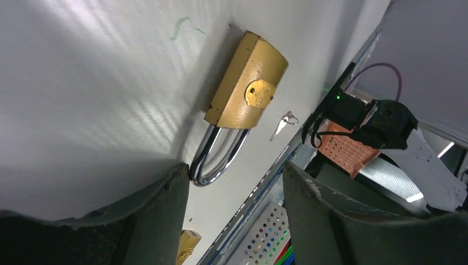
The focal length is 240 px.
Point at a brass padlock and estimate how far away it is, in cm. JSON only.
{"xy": [257, 67], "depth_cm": 12.3}
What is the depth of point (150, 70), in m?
0.089
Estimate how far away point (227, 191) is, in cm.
25.7
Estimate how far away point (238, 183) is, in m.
0.273
